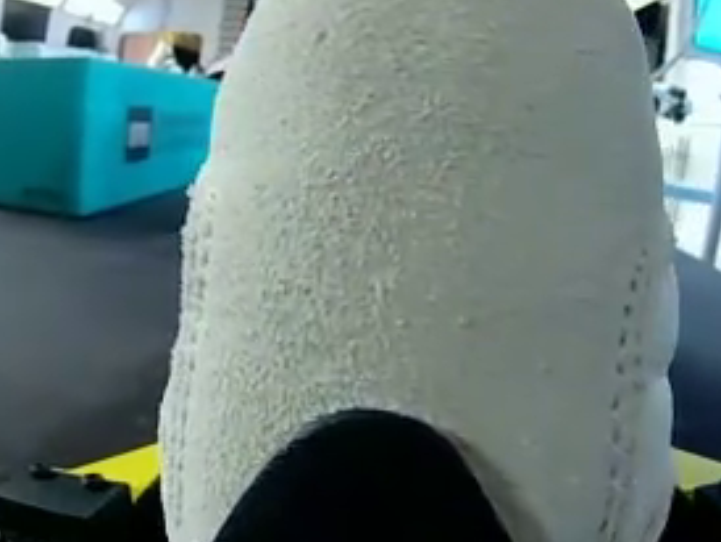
**Question:** How far does the camera sit from pixel (98, 311), in mm? A rough figure will do.
**Answer:** 265 mm

**Question:** Depth estimate for pixel (19, 282), please. Give it in mm. A rough figure will do.
**Answer:** 282 mm

**Question:** Along the optical axis, what's the offset from pixel (85, 495) to pixel (682, 335), in mm? A rough figure will do.
**Answer:** 248 mm

**Question:** Say which is nearer to the lens: pixel (82, 274) or pixel (703, 432).
**Answer:** Pixel (703, 432)

**Question:** I want to know how far pixel (327, 1) is from the camera. Give it in mm. A rough figure will do.
**Answer:** 56 mm

**Question:** Estimate the real-world distance between pixel (682, 335) and pixel (98, 311). Give it in mm. A rough figure will do.
**Answer:** 349 mm

